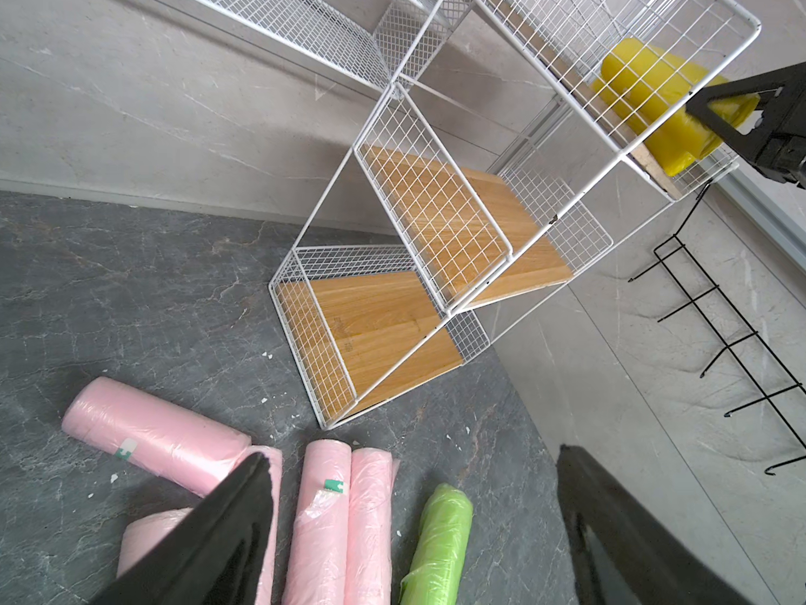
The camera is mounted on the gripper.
(1) The pink group at (x=325, y=520) left of the gripper? Answer yes or no.
Solution: yes
(2) Which one, up or down in the camera frame, makes the tool point straight at the pink group at (x=325, y=520)? Answer in a sentence.
Solution: Move the hand down.
(3) How far is the pink group at (x=325, y=520) from where the picture was taken? Tell me briefly.
Solution: Estimated at 33.5 cm.
